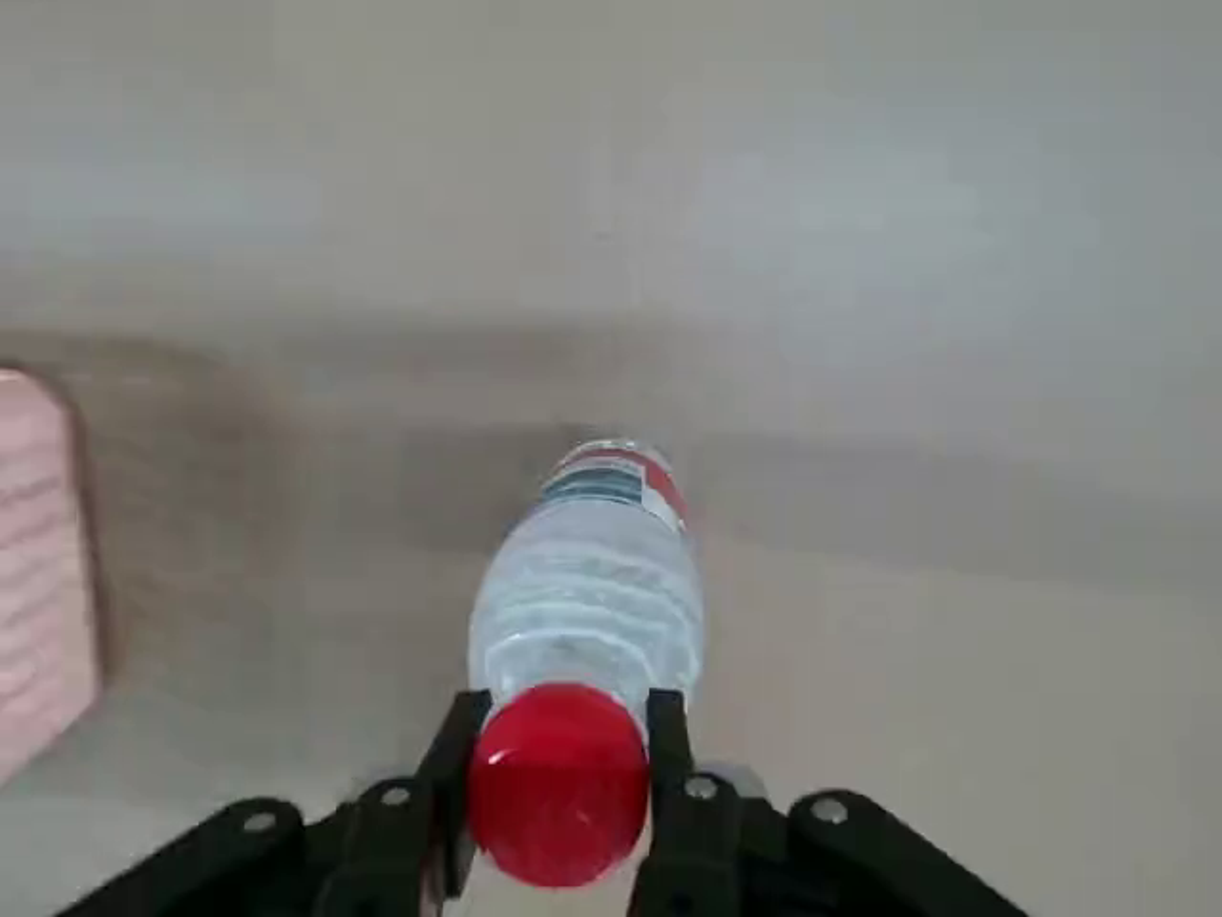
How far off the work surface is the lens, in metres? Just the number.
0.402
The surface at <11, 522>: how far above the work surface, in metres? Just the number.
0.075
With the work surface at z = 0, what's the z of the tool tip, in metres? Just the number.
0.264
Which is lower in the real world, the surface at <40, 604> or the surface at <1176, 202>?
surface at <1176, 202>
